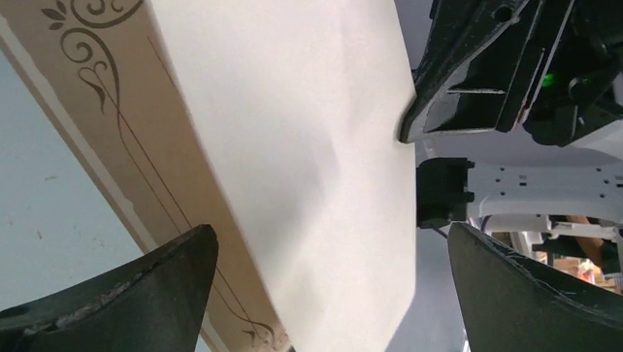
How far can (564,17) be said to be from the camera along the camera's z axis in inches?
8.80

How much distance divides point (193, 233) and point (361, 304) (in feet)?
0.278

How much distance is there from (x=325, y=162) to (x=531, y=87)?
0.159 meters

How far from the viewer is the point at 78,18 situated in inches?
5.21

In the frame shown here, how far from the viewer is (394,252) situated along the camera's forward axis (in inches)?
7.84

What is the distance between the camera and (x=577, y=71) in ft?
0.986

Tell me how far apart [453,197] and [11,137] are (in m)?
0.449

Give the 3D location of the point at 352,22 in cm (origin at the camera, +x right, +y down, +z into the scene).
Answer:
(1.6, -5.9, 16.1)

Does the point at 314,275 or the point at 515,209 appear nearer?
the point at 314,275

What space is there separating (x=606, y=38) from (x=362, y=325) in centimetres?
24.7

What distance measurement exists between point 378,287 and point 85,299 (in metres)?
0.134

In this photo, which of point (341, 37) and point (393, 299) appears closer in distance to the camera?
point (341, 37)

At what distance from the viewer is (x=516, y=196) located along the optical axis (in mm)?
497

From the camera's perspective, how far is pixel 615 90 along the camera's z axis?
33.1 cm

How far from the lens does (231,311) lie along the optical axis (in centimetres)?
16.9

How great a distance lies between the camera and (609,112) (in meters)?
0.324

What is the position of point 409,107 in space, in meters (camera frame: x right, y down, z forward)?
(0.048, -0.033, 0.201)

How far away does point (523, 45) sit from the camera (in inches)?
8.73

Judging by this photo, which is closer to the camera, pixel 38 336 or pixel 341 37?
pixel 38 336

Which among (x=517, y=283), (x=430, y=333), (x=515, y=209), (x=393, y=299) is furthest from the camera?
(x=430, y=333)

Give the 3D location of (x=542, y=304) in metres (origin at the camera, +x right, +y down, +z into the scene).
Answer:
(0.046, 0.025, 0.079)

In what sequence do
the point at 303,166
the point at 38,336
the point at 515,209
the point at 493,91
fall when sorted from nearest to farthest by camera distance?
the point at 38,336
the point at 303,166
the point at 493,91
the point at 515,209

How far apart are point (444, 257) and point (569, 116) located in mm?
590
